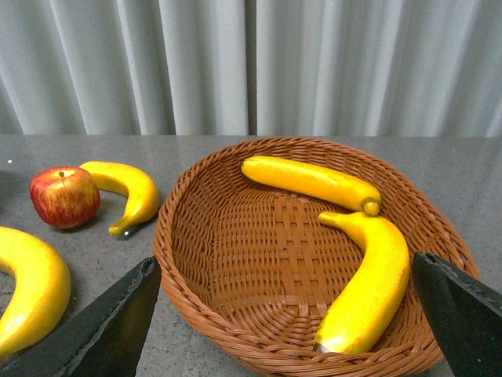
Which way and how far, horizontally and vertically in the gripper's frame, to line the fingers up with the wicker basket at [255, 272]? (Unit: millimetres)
Left 5 mm and down 145 mm.
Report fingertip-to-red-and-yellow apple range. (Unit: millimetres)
About 325 mm.
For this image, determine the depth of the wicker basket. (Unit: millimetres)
About 297 mm.
